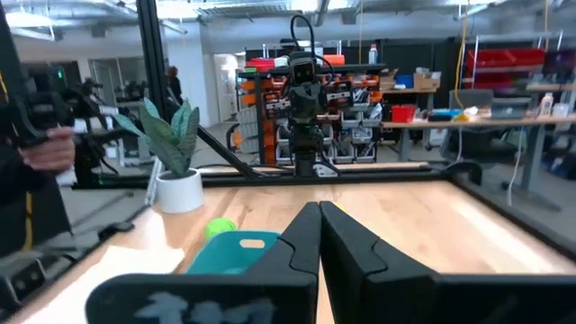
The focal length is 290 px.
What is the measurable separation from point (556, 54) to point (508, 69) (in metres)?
0.463

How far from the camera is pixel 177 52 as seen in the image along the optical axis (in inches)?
195.77

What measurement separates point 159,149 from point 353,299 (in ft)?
1.979

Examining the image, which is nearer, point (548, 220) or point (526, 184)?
point (548, 220)

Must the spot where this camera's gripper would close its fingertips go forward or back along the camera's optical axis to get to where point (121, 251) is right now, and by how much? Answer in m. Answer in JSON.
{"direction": "forward", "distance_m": 0.341}

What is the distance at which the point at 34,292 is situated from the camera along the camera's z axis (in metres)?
0.378

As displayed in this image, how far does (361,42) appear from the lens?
14.195ft

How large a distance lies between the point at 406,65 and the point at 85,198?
169.63 inches

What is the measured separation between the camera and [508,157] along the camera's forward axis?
283.1 cm

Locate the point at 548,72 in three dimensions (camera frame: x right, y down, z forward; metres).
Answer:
(3.209, -1.134, 3.592)

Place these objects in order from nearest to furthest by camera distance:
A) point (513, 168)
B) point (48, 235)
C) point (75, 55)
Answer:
point (48, 235), point (513, 168), point (75, 55)

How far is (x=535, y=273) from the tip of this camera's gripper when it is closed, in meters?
0.443

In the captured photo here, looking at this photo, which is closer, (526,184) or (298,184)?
(298,184)

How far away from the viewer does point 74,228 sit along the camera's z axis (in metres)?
2.420

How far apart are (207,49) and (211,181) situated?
4.800 meters

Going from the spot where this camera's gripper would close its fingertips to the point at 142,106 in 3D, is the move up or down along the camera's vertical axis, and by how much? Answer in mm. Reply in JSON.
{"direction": "up", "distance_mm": 128}

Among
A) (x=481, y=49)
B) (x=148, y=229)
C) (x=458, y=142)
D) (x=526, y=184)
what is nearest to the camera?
(x=148, y=229)

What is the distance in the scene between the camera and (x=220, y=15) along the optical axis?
15.969 ft

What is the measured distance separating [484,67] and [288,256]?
4756 mm

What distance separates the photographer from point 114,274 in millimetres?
408

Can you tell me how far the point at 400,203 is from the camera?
63.0 centimetres

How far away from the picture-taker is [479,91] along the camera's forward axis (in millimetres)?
2704

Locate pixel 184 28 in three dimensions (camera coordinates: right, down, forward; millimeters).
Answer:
(-1772, -2290, 4907)

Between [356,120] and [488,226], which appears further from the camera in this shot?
[356,120]

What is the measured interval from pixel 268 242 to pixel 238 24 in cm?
518.3

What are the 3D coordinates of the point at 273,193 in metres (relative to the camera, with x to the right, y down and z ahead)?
(-0.041, 0.075, 0.727)

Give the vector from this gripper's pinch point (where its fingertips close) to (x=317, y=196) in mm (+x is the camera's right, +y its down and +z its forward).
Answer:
(54, 59, 584)
